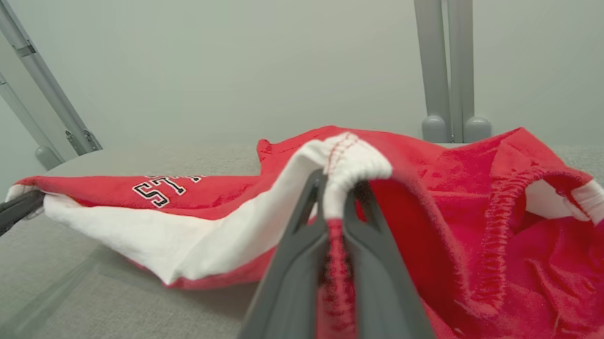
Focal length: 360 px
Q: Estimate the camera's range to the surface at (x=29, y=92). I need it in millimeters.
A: around 1016 mm
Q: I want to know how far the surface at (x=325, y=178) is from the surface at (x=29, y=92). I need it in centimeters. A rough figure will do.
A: around 121 cm
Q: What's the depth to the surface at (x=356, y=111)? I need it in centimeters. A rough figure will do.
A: around 66 cm
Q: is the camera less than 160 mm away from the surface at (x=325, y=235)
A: yes
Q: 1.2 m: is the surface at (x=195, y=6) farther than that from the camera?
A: no
